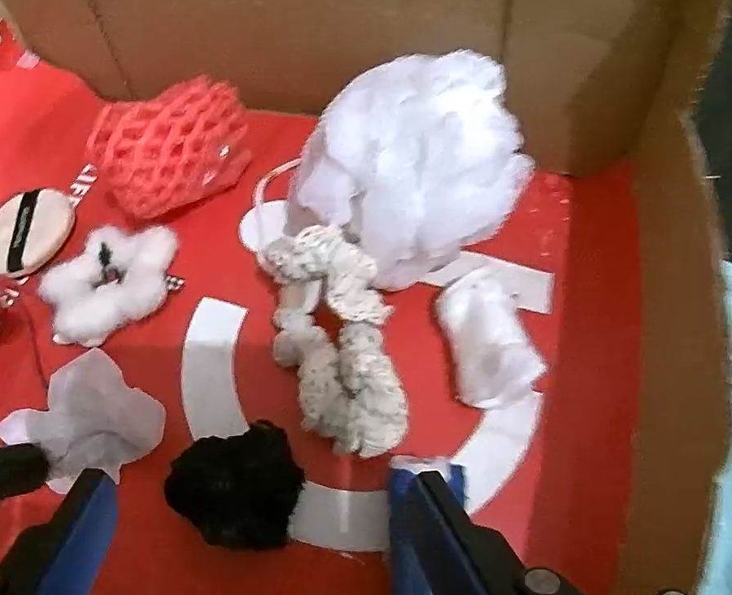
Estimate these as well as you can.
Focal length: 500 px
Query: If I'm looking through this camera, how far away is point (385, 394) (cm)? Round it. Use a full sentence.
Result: The z-distance from the camera to point (385, 394) is 15 cm.
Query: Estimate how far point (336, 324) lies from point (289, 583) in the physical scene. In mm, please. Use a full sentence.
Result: The distance from point (289, 583) to point (336, 324) is 92 mm.
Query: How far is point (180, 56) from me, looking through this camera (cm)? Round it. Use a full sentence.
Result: From where the picture was taken, point (180, 56) is about 24 cm away.
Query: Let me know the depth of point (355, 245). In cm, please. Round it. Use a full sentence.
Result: The distance from the camera to point (355, 245) is 17 cm.
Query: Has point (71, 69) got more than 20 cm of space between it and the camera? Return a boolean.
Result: true
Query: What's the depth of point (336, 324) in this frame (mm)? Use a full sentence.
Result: Point (336, 324) sits 181 mm from the camera.
